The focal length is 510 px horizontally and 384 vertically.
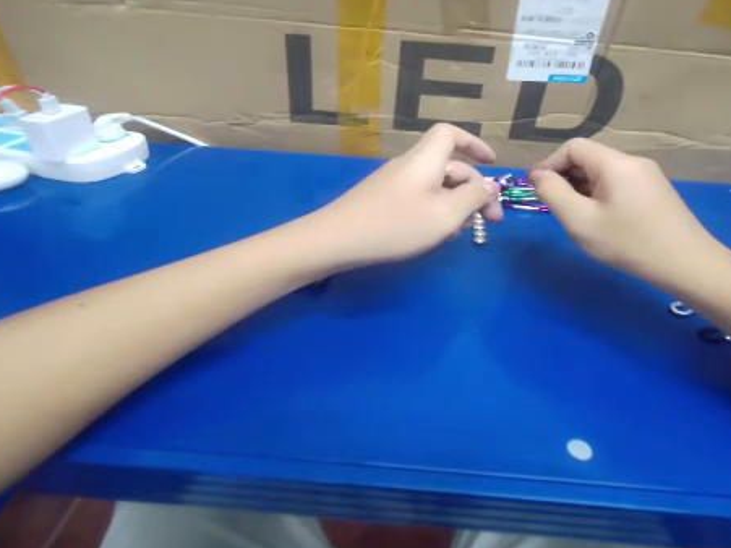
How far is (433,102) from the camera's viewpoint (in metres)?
0.478

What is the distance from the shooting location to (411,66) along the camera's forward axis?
44.5 cm

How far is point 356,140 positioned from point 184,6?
23.2 cm

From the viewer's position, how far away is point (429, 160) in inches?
10.94

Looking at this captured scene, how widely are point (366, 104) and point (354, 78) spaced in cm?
3.7

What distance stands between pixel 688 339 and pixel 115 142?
0.520m

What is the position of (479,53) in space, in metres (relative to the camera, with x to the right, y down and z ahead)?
(0.106, -0.268, 0.424)

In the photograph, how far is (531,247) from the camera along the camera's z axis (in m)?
0.397

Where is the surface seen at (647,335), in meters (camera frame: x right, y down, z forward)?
(0.177, 0.049, 0.329)

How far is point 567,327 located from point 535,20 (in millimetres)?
339

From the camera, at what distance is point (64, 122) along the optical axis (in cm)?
43.9

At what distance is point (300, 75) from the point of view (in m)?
0.470

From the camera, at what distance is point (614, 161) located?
26.5 centimetres

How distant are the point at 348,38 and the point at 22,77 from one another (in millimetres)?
344

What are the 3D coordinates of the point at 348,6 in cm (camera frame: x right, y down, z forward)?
(-1.7, -31.2, 40.0)

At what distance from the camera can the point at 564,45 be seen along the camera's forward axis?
1.321 ft

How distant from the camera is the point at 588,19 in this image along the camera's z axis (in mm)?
379
